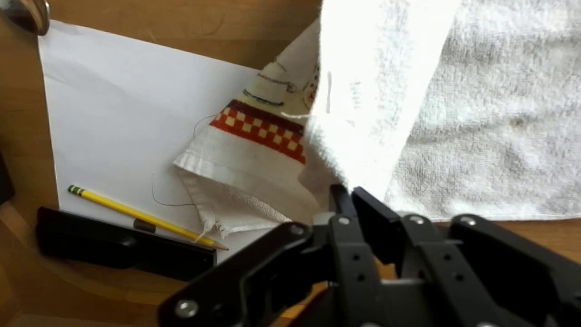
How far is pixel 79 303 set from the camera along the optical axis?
39.7 centimetres

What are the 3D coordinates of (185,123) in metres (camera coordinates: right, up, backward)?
(-0.096, 0.038, -0.299)

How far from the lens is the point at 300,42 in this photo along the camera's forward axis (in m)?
0.250

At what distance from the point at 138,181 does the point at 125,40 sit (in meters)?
0.134

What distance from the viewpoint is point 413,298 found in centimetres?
9.0

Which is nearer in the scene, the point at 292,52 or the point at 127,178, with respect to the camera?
the point at 292,52

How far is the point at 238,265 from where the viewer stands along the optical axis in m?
0.101

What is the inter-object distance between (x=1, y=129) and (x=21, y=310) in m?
0.238

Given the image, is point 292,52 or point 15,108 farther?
point 15,108

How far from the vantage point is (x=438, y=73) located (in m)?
0.253

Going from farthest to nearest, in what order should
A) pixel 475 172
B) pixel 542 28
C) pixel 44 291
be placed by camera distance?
pixel 44 291 > pixel 475 172 > pixel 542 28

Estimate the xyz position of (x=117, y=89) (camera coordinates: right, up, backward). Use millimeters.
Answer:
(-155, 67, -295)

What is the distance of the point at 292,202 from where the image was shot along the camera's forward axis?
0.310m

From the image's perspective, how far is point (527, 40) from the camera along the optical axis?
0.234 metres

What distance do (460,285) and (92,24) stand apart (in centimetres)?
31.7

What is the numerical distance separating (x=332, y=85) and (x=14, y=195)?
0.382 meters

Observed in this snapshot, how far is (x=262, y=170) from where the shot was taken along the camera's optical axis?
0.306m

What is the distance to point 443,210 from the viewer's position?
300 millimetres

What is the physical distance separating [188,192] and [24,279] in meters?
0.249

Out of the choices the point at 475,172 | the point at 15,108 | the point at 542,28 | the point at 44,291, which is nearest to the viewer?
the point at 542,28

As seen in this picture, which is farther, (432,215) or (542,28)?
(432,215)

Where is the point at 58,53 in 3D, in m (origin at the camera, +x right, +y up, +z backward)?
(-0.203, 0.097, -0.289)
